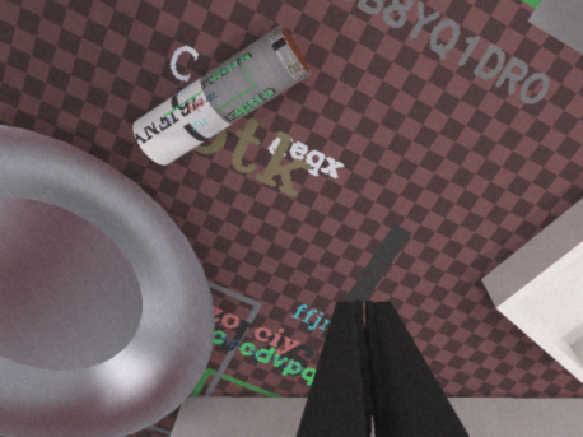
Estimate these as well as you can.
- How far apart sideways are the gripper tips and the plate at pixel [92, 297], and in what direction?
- 124 millimetres left.
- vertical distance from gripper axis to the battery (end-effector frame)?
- 31 millimetres up.
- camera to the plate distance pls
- 231 millimetres.
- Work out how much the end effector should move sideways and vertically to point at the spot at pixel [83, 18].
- 104 millimetres left and 58 millimetres up.
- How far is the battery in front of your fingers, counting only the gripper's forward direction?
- 89 millimetres.
